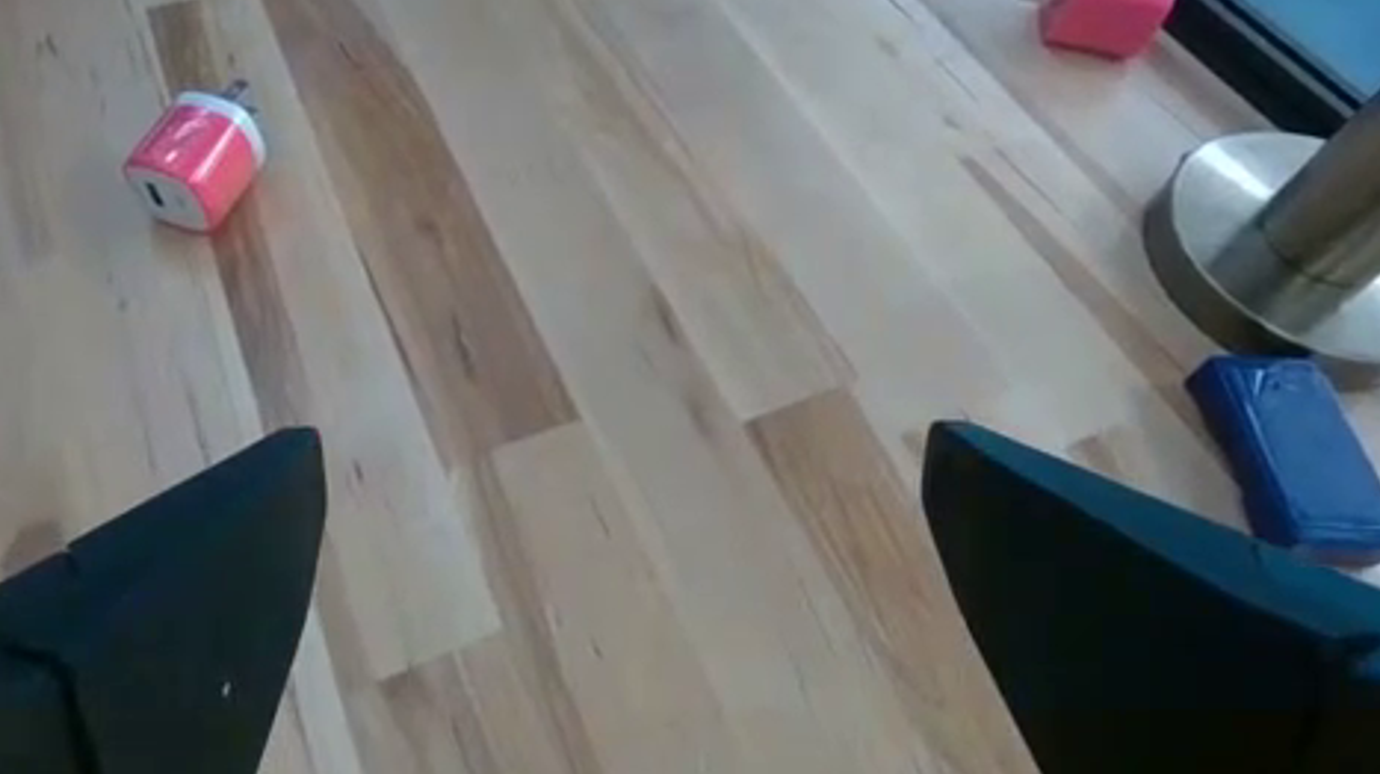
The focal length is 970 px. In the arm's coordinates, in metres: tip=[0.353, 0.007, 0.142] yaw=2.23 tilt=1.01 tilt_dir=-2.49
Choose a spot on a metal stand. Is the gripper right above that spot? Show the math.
Metal stand: pixel (1313, 255)
Going straight down, the gripper lands at: (595, 757)
Error right in the picture ~ 0.235 m
Error up in the picture ~ 0.146 m
Picture right, in the arm's axes = (cos(yaw), sin(yaw)) = (cos(2.23), sin(2.23)) = (-0.612, 0.790)
Picture up, in the arm's axes = (-sin(yaw), cos(yaw)) = (-0.790, -0.612)
Move = error right * picture right + error up * picture up = 0.235 * (-0.612, 0.790) + 0.146 * (-0.790, -0.612) = (-0.259, 0.096) m
New position = tip + move = (0.353, 0.007) + (-0.259, 0.096) = (0.094, 0.103) m
Distance to move = sqrt((-0.259)**2 + 0.096**2) = 0.276 m
Lined up (within 0.02 m)? 0.276 >= 0.02, so no
